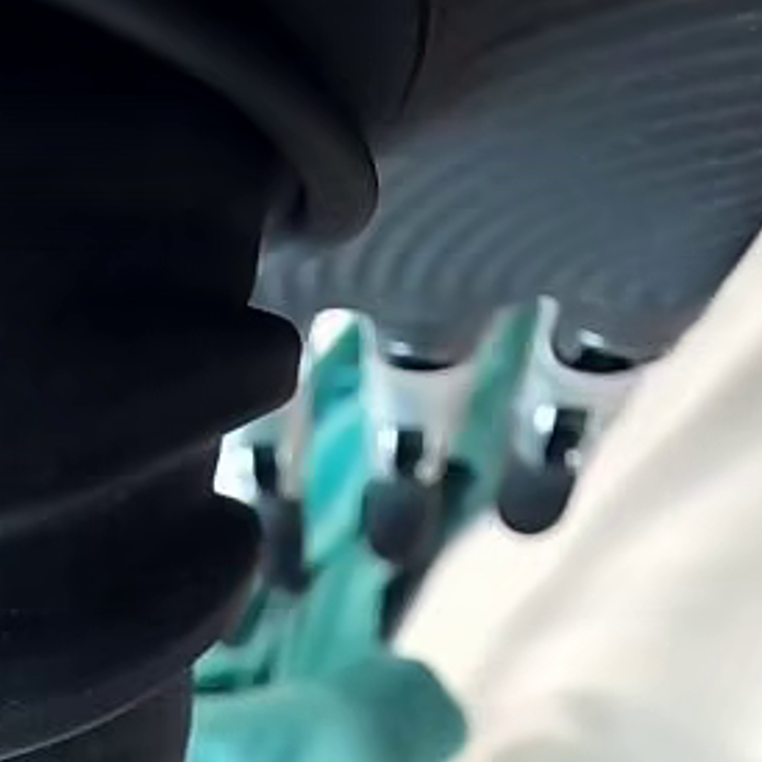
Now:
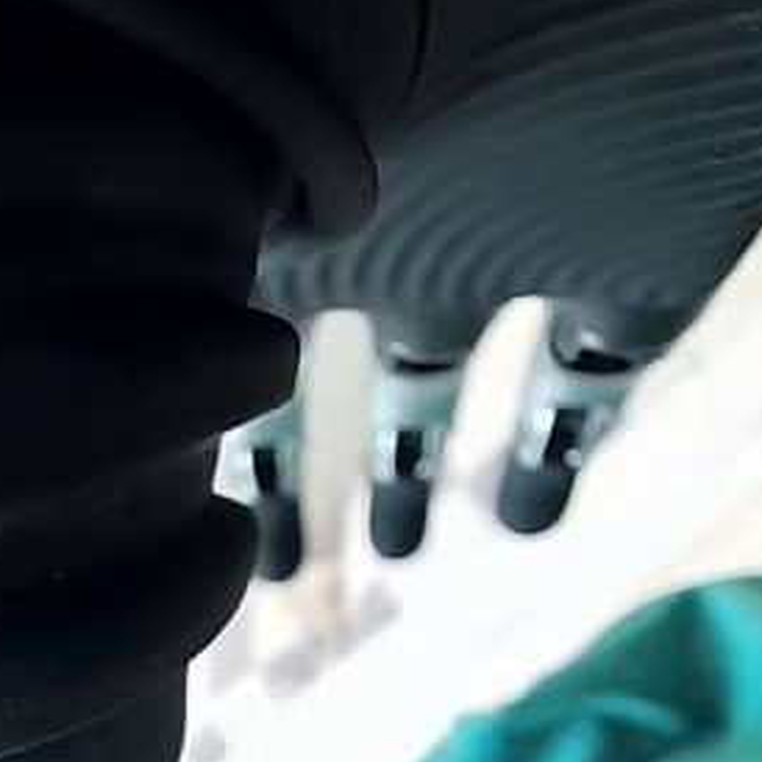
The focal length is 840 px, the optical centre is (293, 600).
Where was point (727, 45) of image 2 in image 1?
on the gripper
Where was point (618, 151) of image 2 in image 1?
on the gripper
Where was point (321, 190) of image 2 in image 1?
on the gripper
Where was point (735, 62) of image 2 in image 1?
on the gripper
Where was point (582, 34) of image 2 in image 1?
on the gripper
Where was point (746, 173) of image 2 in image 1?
on the gripper
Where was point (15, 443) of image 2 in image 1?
on the gripper
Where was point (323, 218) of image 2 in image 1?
on the gripper
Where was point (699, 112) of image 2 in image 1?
on the gripper
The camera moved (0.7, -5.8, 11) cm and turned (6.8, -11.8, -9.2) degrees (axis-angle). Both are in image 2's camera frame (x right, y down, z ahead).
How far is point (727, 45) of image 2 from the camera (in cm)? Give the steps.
In image 1: it moves with the camera, so can't triangulate
Depth ≈ 6.4 cm
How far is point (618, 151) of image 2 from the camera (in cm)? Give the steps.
In image 1: it moves with the camera, so can't triangulate
Depth ≈ 7.3 cm
